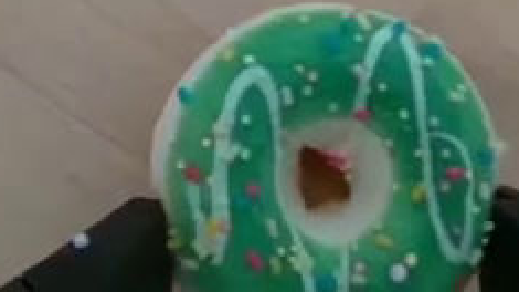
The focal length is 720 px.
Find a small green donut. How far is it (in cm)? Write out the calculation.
Position in the image: (327, 85)
Opposite edges: (171, 222), (497, 140)
Size in the image = sqrt((497 - 171)^2 + (222 - 140)^2) = 336 px
Real size: about 4.4 cm
Depth = focal length * real size / size in the image = 720 * 4.4 / 336 = 9.4 cm
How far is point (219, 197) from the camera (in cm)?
8.9
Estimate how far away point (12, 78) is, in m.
0.11
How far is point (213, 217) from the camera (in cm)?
8.9
